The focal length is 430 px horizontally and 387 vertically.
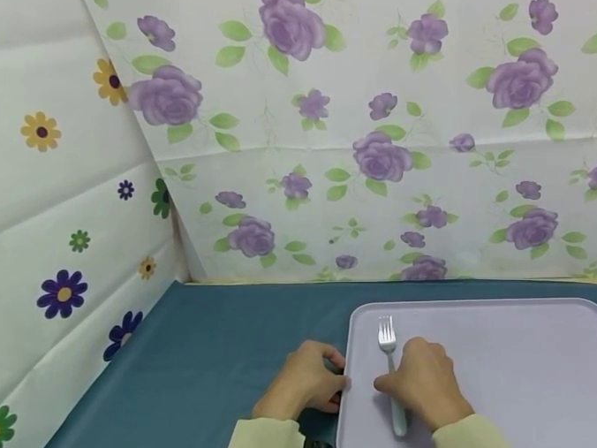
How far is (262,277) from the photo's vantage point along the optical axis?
772 millimetres

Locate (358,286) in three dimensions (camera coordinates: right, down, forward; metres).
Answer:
(0.103, 0.119, 0.738)

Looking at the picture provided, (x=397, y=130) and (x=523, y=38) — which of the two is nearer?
(x=523, y=38)

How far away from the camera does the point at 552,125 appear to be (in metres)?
0.525

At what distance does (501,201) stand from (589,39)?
0.259 meters

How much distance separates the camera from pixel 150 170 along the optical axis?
0.652 metres

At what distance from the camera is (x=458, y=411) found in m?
0.392

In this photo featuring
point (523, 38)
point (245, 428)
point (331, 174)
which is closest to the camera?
point (245, 428)

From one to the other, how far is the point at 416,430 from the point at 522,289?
32.5cm

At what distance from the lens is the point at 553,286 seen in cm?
64.8

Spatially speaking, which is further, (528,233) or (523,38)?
(528,233)

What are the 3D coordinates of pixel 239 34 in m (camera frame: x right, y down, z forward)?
(-0.068, -0.252, 0.548)

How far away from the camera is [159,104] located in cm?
59.1

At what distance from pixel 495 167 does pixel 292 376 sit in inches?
15.76

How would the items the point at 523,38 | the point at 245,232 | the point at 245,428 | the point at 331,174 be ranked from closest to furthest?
1. the point at 245,428
2. the point at 523,38
3. the point at 331,174
4. the point at 245,232

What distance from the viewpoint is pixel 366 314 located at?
0.645 meters

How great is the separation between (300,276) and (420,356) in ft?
1.088

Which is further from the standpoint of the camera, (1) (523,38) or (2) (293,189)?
(2) (293,189)

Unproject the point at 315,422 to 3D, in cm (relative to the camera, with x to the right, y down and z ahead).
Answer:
(2.1, 25.4, 50.7)

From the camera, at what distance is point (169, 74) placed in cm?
56.7

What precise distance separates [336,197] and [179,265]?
1.053 feet

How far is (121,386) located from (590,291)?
0.698 meters

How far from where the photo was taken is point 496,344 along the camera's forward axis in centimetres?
55.5
